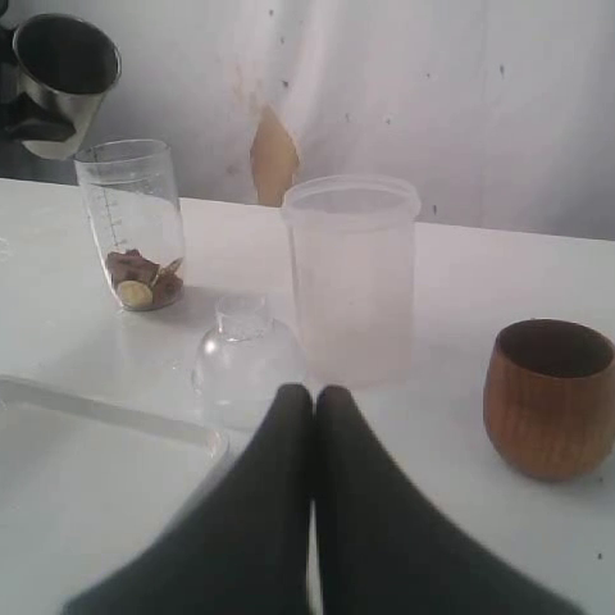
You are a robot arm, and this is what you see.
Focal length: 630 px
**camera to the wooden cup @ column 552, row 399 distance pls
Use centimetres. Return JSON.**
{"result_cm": 35.0}

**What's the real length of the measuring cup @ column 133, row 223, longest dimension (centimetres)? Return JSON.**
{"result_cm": 16.0}

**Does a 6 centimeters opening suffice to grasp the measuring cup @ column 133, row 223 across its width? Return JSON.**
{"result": false}

